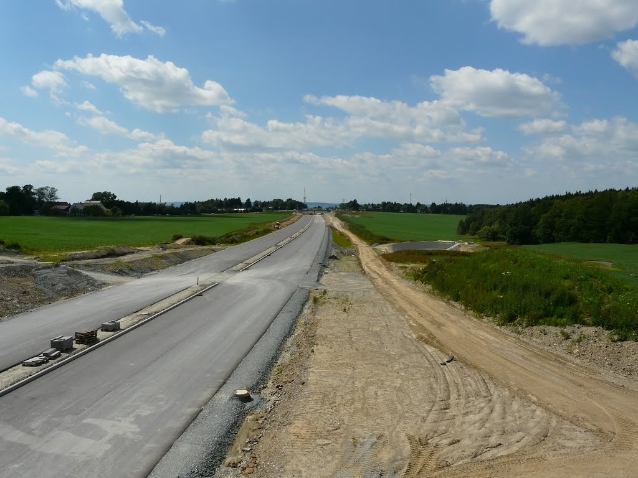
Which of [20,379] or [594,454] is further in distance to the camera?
[20,379]

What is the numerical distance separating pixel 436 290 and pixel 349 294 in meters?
5.60

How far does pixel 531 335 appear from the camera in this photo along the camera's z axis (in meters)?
17.9

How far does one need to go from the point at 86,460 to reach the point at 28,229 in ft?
255

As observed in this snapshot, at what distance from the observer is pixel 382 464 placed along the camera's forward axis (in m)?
8.48

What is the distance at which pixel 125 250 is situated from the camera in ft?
144

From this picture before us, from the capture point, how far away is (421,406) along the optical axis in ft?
36.6

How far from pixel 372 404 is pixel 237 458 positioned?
3775 mm

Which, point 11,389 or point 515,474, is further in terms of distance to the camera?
point 11,389

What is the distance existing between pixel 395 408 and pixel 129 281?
23.8m

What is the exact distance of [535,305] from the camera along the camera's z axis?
19.6 meters

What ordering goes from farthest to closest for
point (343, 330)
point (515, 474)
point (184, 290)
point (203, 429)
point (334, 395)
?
point (184, 290) > point (343, 330) > point (334, 395) > point (203, 429) > point (515, 474)

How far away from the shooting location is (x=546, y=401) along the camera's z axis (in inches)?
451

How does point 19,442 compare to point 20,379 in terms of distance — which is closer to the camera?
point 19,442

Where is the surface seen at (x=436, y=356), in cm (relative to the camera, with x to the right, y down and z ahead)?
(394, 394, 1555)

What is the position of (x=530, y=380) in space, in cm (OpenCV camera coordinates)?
(594, 398, 1300)

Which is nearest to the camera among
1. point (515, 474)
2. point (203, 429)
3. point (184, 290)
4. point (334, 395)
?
point (515, 474)

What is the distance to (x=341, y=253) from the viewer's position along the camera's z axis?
56656 mm

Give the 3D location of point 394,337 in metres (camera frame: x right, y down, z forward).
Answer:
(2.97, 3.85, 18.17)

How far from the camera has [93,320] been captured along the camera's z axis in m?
18.8

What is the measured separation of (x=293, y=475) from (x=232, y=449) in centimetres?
169

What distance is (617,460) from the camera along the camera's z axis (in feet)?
28.4

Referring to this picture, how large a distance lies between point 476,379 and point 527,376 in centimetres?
155
